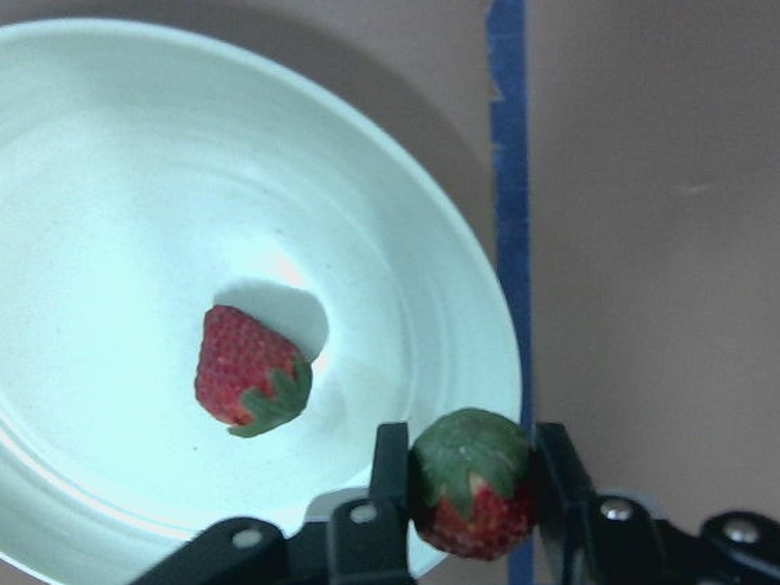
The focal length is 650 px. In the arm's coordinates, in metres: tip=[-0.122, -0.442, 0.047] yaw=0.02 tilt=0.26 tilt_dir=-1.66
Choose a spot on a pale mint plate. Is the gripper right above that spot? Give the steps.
Pale mint plate: at (164, 175)
Where the gripper would land: (473, 462)
Offset right in the picture ≈ -0.082 m
Offset up in the picture ≈ 0.061 m
Picture right, in the arm's axes = (cos(yaw), sin(yaw)) = (cos(0.02), sin(0.02)) = (1.000, 0.020)
Picture up, in the arm's axes = (-sin(yaw), cos(yaw)) = (-0.020, 1.000)
Move = offset right · picture right + offset up · picture up = -0.082 · (1.000, 0.020) + 0.061 · (-0.020, 1.000) = (-0.083, 0.059) m
Target = tip + move = (-0.122, -0.442) + (-0.083, 0.059) = (-0.205, -0.383) m
Distance to move = √((-0.083)² + 0.059²) = 0.102 m
Lined up (within 0.02 m)? 0.102 ≥ 0.02, so no
